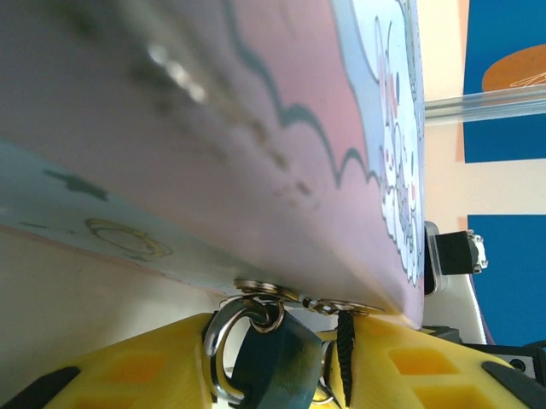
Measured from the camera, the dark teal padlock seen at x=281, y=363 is 8 centimetres away.
